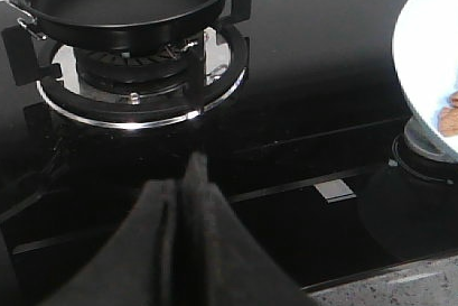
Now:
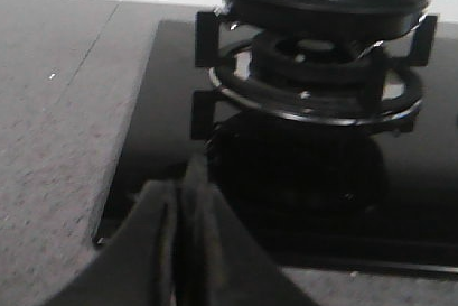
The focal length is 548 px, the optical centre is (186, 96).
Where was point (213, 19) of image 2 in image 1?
[21, 33]
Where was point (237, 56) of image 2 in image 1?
[61, 53]
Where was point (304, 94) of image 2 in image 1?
[133, 97]
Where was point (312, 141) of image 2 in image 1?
[148, 155]
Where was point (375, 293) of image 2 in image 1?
out of view
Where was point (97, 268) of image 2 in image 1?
on the gripper
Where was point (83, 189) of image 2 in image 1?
out of view
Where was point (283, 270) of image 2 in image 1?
out of view
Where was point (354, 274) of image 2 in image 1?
out of view
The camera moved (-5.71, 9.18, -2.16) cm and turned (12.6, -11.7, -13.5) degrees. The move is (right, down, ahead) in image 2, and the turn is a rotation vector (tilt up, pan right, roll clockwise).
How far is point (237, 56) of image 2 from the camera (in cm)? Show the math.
Match in image 1: (61, 53)
Lens distortion: small
With the camera's turn undone = (61, 53) rotated by (-12.6, 11.7, 13.5) degrees = (173, 159)
Shift in y = 159 - 56 = 103 px
Pixels from centre = 159 - 96 = 63 px
Depth = (focal length × move down - pixels from centre × move ahead) / shift = (548 × 9.18 - 63 × (-2.16)) / 103 = (5030.64 - (-136.08)) / 103 = 5166.72 / 103 = 50.2 cm
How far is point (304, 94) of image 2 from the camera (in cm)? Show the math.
Match in image 1: (133, 97)
Lens distortion: small
With the camera's turn undone = (133, 97) rotated by (-12.6, 11.7, 13.5) degrees = (232, 219)
Shift in y = 219 - 94 = 125 px
Pixels from centre = 219 - 96 = 123 px
Depth = (focal length × move down - pixels from centre × move ahead) / shift = (548 × 9.18 - 123 × (-2.16)) / 125 = (5030.64 - (-265.68)) / 125 = 5296.32 / 125 = 42.4 cm
